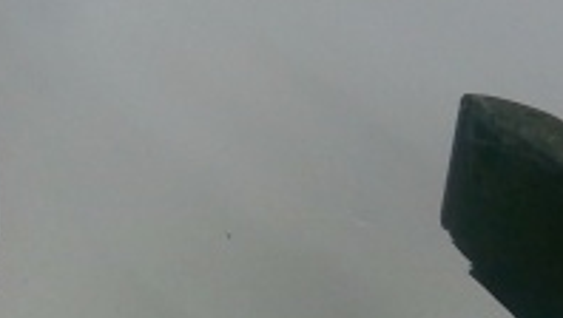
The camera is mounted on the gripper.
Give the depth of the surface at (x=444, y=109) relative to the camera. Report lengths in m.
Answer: About 0.246 metres.
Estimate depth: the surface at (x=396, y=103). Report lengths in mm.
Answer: About 244 millimetres.
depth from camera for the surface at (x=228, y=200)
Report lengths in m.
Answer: About 0.214 metres.
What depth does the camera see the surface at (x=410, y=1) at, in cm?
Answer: About 27.4 centimetres.
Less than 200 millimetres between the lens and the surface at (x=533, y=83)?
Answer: No.
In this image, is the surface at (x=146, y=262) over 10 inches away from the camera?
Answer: No.
